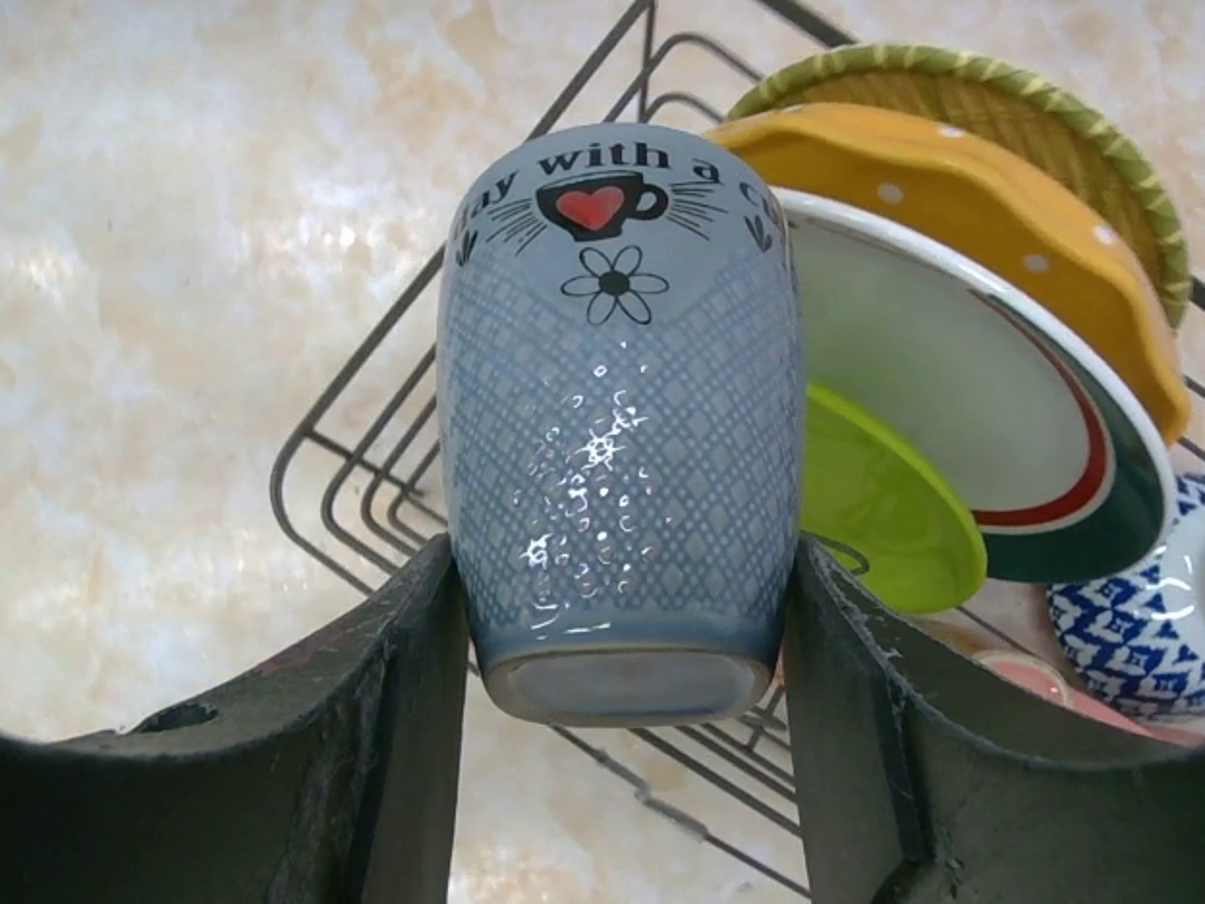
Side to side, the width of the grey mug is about 6 cm.
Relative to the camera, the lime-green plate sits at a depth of 27 cm.
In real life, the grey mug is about 9 cm long.
